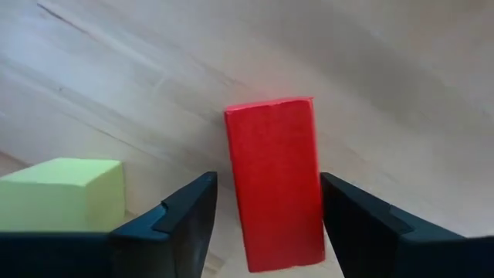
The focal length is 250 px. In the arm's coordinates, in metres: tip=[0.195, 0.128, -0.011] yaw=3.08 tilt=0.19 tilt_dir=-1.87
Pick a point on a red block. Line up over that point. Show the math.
Red block: pixel (274, 194)
Going straight down, the gripper lands at: (271, 184)
Gap right in the image ≈ -0.002 m
Gap up in the image ≈ 0.005 m, ignoring height (the point only appears below the landing spot because of the viewpoint)
Image right, in the arm's axes = (cos(yaw), sin(yaw)) = (cos(3.08), sin(3.08)) = (-0.998, 0.062)
Image up, in the arm's axes = (-sin(yaw), cos(yaw)) = (-0.062, -0.998)
Move = gap right × image right + gap up × image up = -0.002 × (-0.998, 0.062) + 0.005 × (-0.062, -0.998) = (0.002, -0.005) m
New position = tip + move = (0.195, 0.128) + (0.002, -0.005) = (0.197, 0.123) m
Length of the move = √(0.002² + (-0.005)²) = 0.005 m
Lined up before the move (within 0.02 m)? 0.005 < 0.02, so yes
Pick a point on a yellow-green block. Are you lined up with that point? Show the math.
Yellow-green block: pixel (62, 194)
Going straight down, the gripper lands at: (271, 184)
Gap right in the image ≈ -0.073 m
Gap up in the image ≈ 0.005 m, ignoring height (the point only appears below the landing spot because of the viewpoint)
Image right, in the arm's axes = (cos(yaw), sin(yaw)) = (cos(3.08), sin(3.08)) = (-0.998, 0.062)
Image up, in the arm's axes = (-sin(yaw), cos(yaw)) = (-0.062, -0.998)
Move = gap right × image right + gap up × image up = -0.073 × (-0.998, 0.062) + 0.005 × (-0.062, -0.998) = (0.073, -0.010) m
New position = tip + move = (0.195, 0.128) + (0.073, -0.010) = (0.268, 0.118) m
Length of the move = √(0.073² + (-0.010)²) = 0.074 m
Lined up (within 0.02 m)? 0.074 ≥ 0.02, so no
